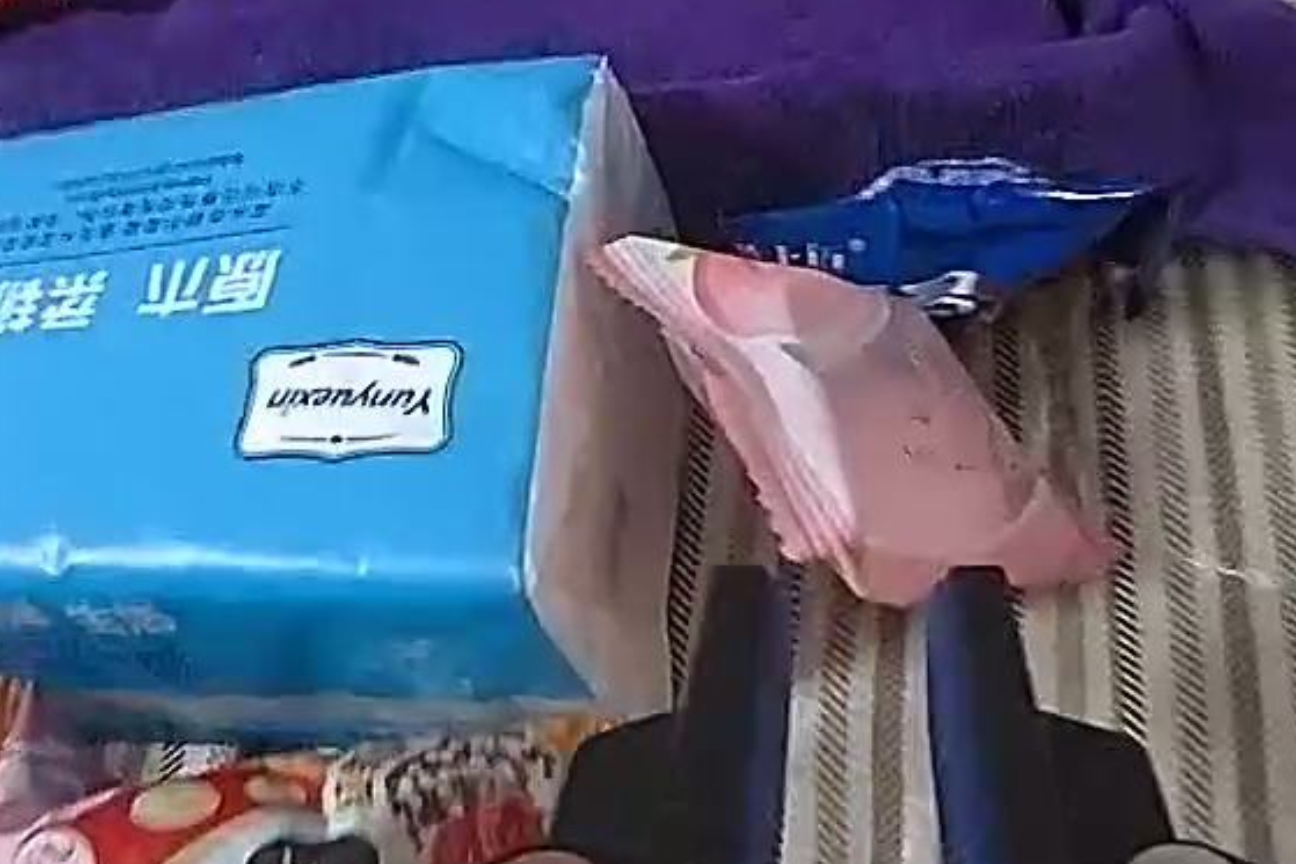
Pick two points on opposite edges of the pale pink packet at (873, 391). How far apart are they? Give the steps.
True span ~ 2.9 cm
Endpoints: (757, 485), (943, 336)
Span in the image = sqrt((943 - 757)**2 + (485 - 336)**2) = 238 px
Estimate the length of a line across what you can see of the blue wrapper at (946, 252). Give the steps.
True span ~ 2.3 cm
Endpoints: (941, 160), (950, 313)
Span in the image = sqrt((950 - 941)**2 + (313 - 160)**2) = 153 px
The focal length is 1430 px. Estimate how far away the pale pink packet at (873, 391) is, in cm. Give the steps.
Depth = focal length * true span / span in the image = 1430 * 2.9 / 238 = 17.4 cm
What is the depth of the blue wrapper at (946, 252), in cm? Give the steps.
Depth = focal length * true span / span in the image = 1430 * 2.3 / 153 = 21.5 cm
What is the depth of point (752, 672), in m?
0.10
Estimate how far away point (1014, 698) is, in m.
0.10
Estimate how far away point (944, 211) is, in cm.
21.3
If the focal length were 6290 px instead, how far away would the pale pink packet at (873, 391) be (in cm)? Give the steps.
Depth = focal length * true span / span in the image = 6290 * 2.9 / 238 = 76.6 cm
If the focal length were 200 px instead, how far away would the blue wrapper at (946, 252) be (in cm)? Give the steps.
Depth = focal length * true span / span in the image = 200 * 2.3 / 153 = 3.0 cm
